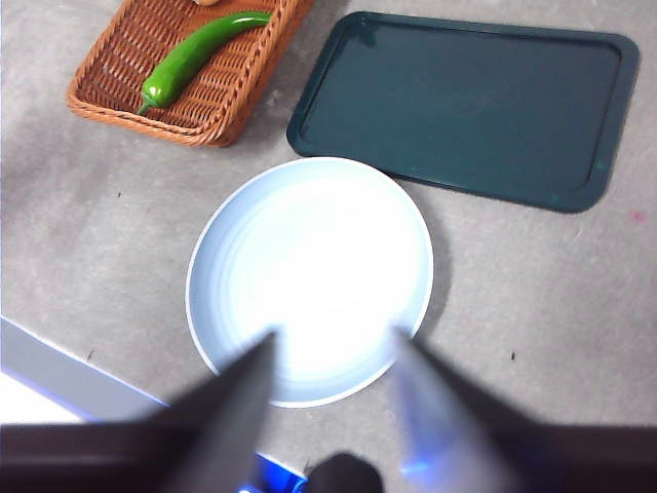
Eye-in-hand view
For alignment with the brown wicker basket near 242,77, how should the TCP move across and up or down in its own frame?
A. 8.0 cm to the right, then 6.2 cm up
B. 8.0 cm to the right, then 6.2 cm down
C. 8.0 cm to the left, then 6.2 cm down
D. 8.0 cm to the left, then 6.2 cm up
D. 8.0 cm to the left, then 6.2 cm up
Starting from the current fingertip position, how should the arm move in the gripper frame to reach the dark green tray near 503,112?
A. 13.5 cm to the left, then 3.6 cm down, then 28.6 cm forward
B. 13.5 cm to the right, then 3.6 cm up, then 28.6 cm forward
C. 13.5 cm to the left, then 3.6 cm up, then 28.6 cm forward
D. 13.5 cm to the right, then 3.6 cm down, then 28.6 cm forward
B. 13.5 cm to the right, then 3.6 cm up, then 28.6 cm forward
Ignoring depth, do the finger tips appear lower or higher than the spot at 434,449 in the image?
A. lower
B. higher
B. higher
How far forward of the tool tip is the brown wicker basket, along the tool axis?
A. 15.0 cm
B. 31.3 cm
B. 31.3 cm
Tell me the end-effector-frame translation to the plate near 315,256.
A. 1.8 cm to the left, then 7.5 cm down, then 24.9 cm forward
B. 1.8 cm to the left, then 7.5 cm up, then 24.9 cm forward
A. 1.8 cm to the left, then 7.5 cm down, then 24.9 cm forward
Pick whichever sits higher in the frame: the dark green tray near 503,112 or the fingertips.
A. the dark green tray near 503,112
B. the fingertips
A. the dark green tray near 503,112
